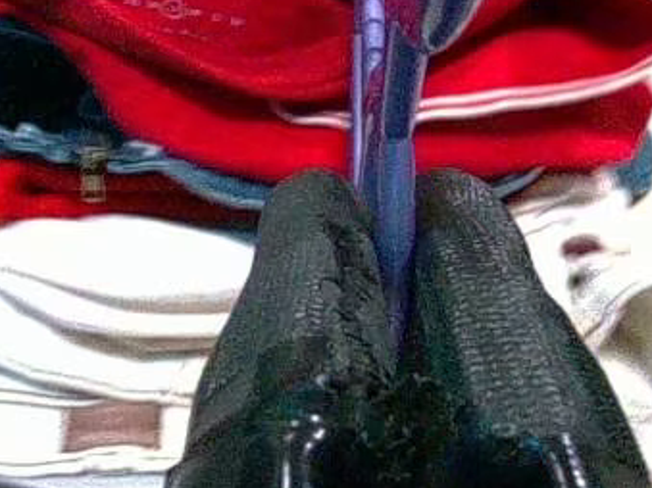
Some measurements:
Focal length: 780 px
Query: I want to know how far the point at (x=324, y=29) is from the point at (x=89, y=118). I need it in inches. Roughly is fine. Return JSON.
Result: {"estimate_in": 4}
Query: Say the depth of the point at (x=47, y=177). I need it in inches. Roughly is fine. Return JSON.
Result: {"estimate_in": 11}
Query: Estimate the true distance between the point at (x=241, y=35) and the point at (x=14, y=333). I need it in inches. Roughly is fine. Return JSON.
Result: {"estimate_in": 5}
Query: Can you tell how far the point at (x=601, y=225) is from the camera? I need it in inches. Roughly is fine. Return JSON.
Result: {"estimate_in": 13}
